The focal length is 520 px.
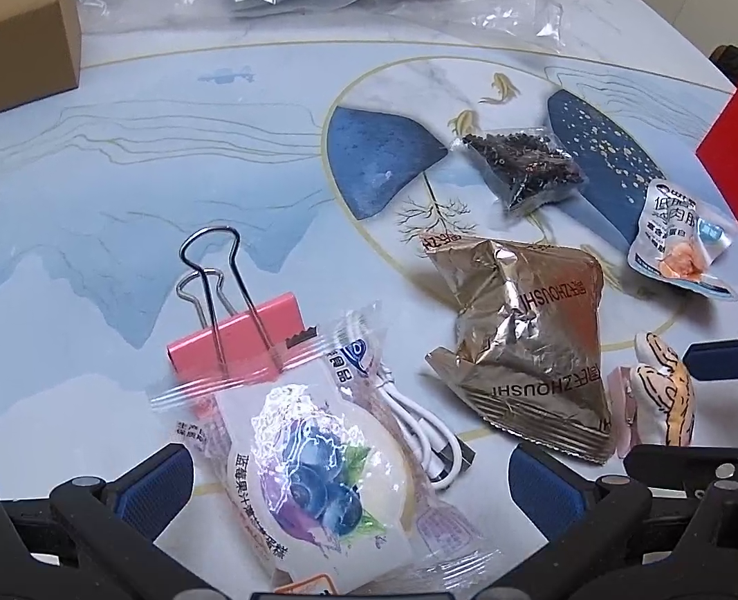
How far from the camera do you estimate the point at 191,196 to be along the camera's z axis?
0.810ft

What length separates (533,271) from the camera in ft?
0.650

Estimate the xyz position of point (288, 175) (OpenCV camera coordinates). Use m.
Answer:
(-0.042, -0.066, 0.265)

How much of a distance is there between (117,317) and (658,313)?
275 millimetres

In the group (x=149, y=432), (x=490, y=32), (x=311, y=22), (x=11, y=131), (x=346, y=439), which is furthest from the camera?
(x=490, y=32)

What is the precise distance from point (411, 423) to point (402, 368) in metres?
0.028

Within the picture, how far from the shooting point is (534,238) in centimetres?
26.9

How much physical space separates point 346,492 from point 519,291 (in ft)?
0.324

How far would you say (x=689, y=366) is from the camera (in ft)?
0.692

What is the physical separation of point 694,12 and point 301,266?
8.512ft

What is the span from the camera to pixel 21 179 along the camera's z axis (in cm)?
23.8

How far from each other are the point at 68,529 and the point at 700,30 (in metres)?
2.699

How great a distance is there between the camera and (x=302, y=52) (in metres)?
0.336

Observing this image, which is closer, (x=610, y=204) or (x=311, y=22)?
(x=610, y=204)

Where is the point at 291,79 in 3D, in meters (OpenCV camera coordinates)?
(-0.050, -0.144, 0.315)

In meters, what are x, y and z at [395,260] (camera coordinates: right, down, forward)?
(0.012, -0.019, 0.244)

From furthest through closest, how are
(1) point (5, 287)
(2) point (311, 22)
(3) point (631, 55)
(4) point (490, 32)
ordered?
(3) point (631, 55) → (4) point (490, 32) → (2) point (311, 22) → (1) point (5, 287)

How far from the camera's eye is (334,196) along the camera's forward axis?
0.856 feet

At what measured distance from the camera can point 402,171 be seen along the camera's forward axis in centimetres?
28.0

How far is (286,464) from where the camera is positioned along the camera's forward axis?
140 millimetres

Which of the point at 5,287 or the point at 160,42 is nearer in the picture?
the point at 5,287

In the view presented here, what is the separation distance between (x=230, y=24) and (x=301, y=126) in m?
0.143

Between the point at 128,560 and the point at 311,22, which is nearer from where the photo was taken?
the point at 128,560
